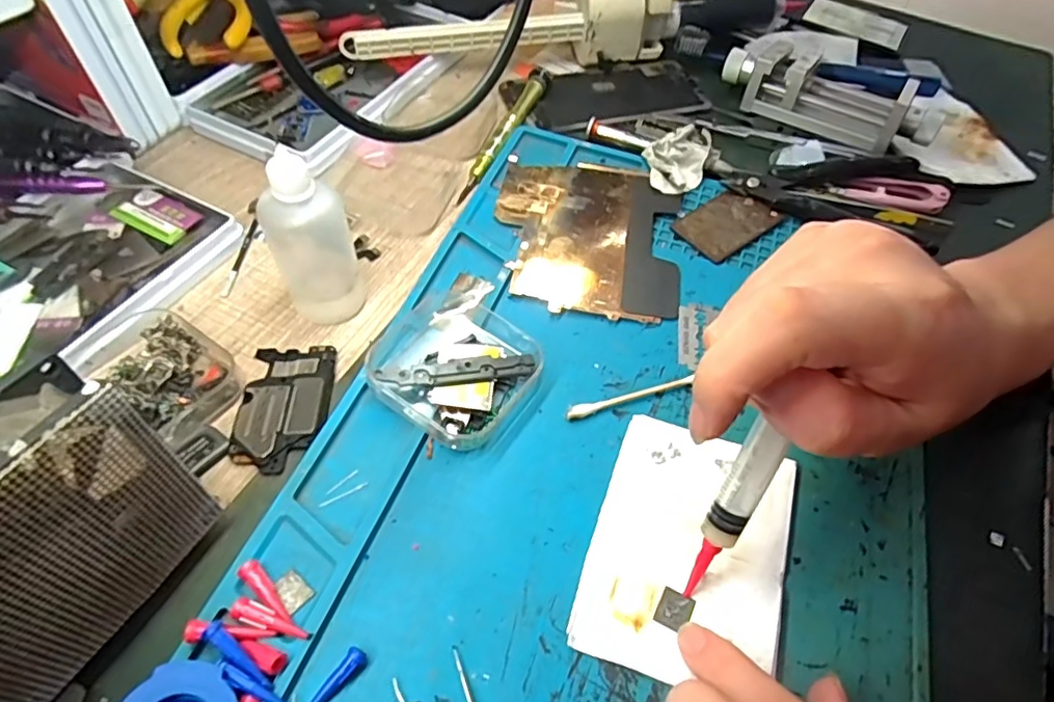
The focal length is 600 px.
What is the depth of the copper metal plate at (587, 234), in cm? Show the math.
Opposite edges: (494, 209), (680, 209)
Physical size ≈ 10.2 cm
Size in pixels = 680 − 494 = 186 px
Distance = focal length × physical size / size in pixels = 600 × 10.2 / 186 = 32.9 cm
